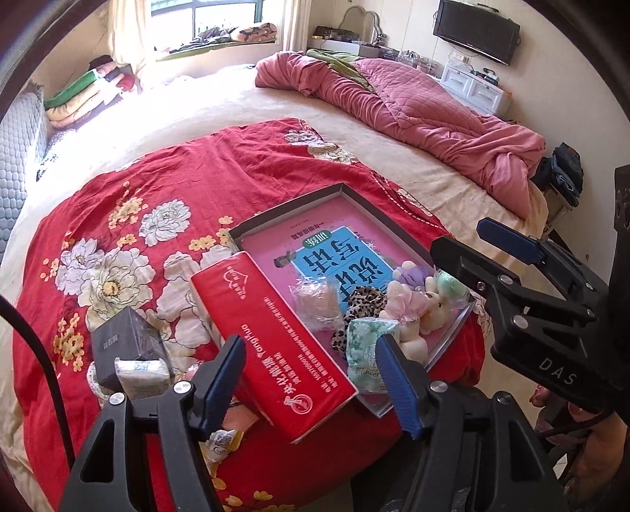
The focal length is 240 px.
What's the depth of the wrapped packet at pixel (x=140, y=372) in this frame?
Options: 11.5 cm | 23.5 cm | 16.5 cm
16.5 cm
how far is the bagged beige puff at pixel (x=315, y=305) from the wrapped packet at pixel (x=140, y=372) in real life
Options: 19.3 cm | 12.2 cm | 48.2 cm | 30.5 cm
19.3 cm
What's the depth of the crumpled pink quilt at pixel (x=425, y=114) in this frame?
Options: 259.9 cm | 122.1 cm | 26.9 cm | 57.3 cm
57.3 cm
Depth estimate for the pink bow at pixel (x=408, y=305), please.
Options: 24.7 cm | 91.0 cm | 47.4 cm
24.7 cm
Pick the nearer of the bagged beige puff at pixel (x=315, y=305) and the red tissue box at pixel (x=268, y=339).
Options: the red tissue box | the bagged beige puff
the red tissue box
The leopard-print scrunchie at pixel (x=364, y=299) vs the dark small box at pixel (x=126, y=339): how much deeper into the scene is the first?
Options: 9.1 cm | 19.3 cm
9.1 cm
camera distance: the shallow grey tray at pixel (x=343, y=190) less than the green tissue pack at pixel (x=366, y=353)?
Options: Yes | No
No
